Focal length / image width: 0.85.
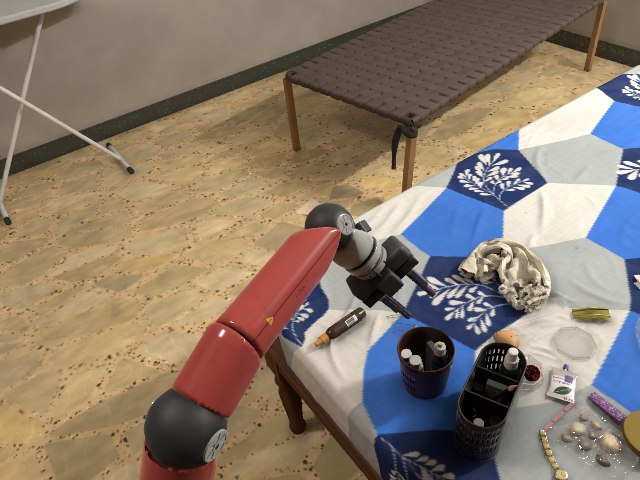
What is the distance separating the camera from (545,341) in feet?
3.697

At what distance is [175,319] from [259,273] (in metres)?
1.411

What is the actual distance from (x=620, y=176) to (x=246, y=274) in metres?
1.360

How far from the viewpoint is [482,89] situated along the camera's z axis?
126.41 inches

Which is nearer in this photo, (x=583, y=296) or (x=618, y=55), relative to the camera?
(x=583, y=296)

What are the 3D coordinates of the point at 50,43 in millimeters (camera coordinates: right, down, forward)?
(-1370, -999, 2790)

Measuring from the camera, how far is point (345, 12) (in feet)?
12.279

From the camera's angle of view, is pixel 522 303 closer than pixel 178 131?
Yes

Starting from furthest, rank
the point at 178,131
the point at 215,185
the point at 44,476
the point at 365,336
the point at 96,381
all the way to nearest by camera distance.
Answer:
the point at 178,131, the point at 215,185, the point at 96,381, the point at 44,476, the point at 365,336

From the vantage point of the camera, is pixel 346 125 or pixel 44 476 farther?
pixel 346 125

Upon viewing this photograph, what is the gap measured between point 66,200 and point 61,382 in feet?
3.809

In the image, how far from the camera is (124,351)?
1.968m

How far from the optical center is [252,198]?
2605 millimetres

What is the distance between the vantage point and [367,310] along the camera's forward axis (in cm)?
123.8

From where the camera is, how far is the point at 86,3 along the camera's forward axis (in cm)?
279.6

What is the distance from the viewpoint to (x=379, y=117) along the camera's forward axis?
10.096 feet

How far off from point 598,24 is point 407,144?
166.3 cm

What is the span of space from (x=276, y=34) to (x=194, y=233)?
1699mm

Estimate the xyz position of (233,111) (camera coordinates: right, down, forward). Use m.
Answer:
(-0.521, -0.774, 3.304)

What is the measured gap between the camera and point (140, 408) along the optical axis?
5.841ft

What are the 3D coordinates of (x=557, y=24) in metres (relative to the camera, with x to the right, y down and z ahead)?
(1.191, -1.081, 2.752)

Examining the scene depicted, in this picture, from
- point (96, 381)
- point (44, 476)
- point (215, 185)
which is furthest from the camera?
point (215, 185)

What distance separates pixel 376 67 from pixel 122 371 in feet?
5.603
